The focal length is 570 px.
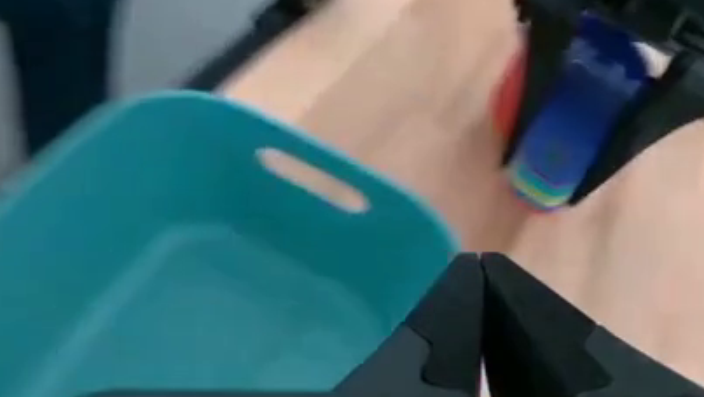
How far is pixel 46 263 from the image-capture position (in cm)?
21.6

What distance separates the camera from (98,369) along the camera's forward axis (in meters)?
0.24

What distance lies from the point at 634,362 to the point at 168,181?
0.22 m

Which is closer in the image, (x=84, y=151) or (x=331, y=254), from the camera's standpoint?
(x=84, y=151)

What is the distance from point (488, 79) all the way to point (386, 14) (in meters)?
0.08

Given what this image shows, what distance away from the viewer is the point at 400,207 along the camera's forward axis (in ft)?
0.72

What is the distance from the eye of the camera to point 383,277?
255 mm

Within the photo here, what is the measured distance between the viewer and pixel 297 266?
10.84 inches

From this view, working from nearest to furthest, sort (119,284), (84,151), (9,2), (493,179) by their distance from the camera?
(84,151), (119,284), (493,179), (9,2)

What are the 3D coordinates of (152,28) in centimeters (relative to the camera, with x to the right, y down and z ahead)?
(-47.0, -40.6, 140.0)

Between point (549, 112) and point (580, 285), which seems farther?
point (580, 285)

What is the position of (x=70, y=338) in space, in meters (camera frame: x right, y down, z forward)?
(-0.111, 0.056, 0.243)

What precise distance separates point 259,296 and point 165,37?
1266 millimetres

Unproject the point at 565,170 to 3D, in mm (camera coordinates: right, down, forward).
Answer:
(94, -12, 240)

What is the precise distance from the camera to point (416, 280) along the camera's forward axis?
0.774ft

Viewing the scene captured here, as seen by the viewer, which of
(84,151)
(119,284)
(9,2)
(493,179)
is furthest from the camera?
(9,2)

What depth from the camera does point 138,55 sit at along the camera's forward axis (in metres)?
1.35

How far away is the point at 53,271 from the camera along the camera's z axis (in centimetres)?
22.2

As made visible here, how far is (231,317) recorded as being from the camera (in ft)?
0.85

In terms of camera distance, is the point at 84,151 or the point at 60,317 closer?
the point at 84,151

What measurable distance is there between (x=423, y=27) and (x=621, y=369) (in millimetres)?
355

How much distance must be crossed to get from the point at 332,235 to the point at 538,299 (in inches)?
6.96

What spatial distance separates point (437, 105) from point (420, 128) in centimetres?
2.4
